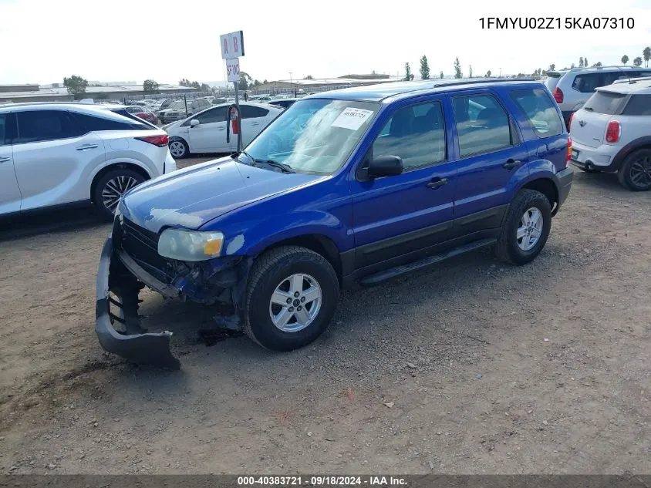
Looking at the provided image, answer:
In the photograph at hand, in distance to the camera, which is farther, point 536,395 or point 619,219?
point 619,219

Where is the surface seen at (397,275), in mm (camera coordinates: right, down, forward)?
(589, 258, 4468)

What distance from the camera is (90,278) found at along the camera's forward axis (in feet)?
18.4

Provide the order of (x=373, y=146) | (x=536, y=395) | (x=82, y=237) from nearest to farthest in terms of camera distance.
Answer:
(x=536, y=395) < (x=373, y=146) < (x=82, y=237)

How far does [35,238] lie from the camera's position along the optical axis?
23.1 feet

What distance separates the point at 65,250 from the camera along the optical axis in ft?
21.4

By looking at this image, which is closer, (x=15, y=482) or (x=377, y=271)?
(x=15, y=482)

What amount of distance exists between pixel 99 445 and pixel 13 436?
0.54 metres

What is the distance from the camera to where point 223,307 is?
409 centimetres

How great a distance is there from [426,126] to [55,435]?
11.5 ft

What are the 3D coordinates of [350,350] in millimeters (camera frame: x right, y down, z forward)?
(188, 796, 4090)

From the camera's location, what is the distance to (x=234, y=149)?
13.9 meters

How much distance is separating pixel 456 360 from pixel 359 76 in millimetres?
44618

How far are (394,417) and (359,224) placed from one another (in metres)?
1.50

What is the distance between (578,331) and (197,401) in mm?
2928

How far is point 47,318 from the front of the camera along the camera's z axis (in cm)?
468

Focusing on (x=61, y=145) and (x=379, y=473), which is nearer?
(x=379, y=473)

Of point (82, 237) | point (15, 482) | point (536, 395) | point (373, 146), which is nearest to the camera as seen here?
point (15, 482)

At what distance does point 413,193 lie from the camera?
4.46 meters

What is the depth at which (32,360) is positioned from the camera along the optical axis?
4006mm

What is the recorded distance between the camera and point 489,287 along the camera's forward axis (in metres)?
5.14

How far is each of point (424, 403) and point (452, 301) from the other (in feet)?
5.28

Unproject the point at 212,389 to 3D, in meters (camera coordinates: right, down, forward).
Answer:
(-0.75, 0.97, 3.62)
